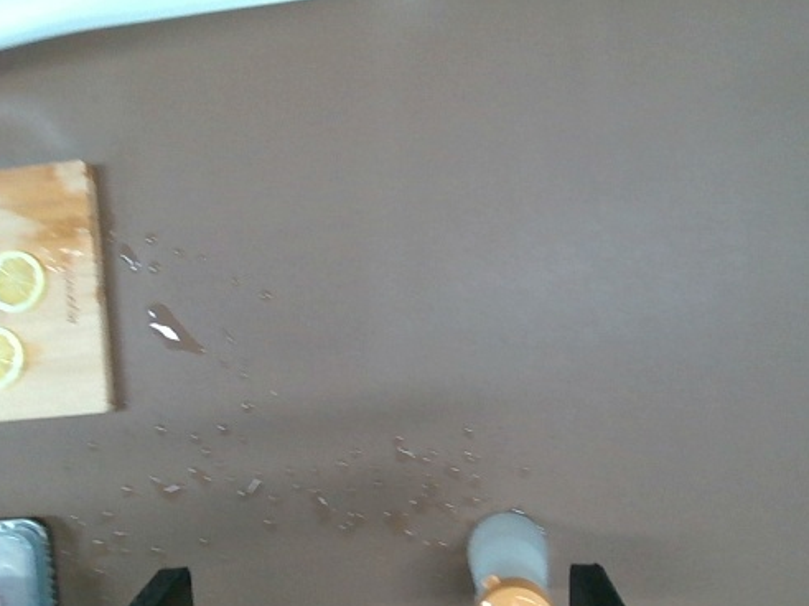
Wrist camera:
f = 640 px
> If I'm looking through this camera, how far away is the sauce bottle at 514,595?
roughly 430 millimeters
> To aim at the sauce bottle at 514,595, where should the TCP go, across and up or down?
right by 73 millimeters, down by 142 millimeters
